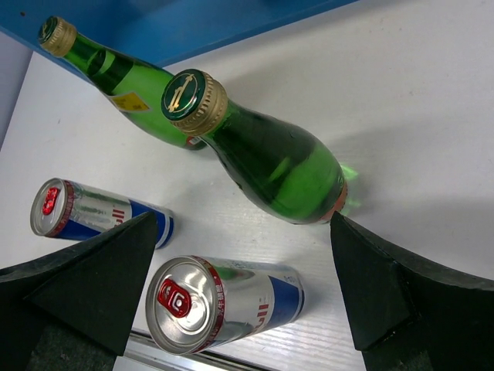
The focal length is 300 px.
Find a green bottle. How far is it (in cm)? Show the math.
Position in the image: (133, 83)
Edge pixels: (110, 101), (143, 61)
Size in pixels = √((143 − 110)² + (101 − 61)²) = 52 px
Physical size ≈ 4.8 cm
Distance from the camera = focal length × physical size / size in pixels = 300 × 4.8 / 52 = 27.7 cm
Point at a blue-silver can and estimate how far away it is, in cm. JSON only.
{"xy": [69, 210], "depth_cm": 25.6}
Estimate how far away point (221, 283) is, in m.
0.17
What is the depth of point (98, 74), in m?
0.26
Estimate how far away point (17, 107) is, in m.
0.70
